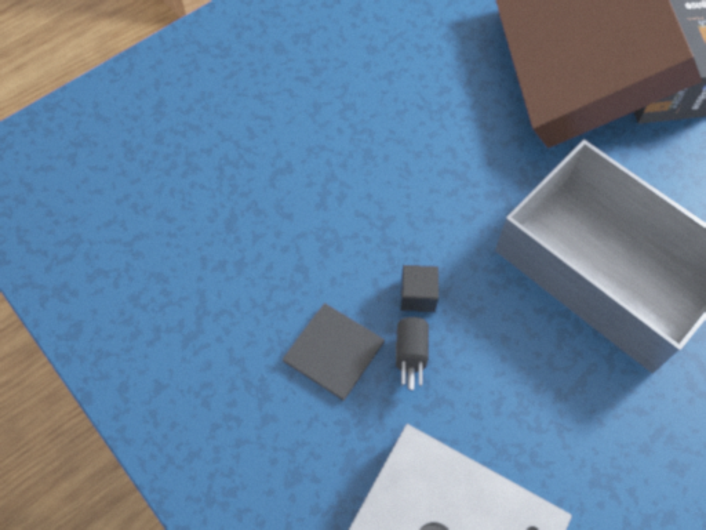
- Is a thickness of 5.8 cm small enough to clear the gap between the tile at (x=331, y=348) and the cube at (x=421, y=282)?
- no
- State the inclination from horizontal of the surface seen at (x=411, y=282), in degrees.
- 1°
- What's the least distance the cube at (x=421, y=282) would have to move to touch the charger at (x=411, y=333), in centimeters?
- 2.0 cm
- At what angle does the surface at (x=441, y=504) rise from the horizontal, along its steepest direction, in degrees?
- 0°
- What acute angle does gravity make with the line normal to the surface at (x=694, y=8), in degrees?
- 0°
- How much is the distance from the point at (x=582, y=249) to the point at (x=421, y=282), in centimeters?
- 14.8 cm
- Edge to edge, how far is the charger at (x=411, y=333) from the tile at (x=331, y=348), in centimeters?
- 0.9 cm
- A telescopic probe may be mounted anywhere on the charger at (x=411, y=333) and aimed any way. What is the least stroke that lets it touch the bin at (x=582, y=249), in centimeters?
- 9.9 cm
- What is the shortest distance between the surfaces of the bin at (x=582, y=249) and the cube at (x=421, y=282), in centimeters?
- 5.9 cm
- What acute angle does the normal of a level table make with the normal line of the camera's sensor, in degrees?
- 27°
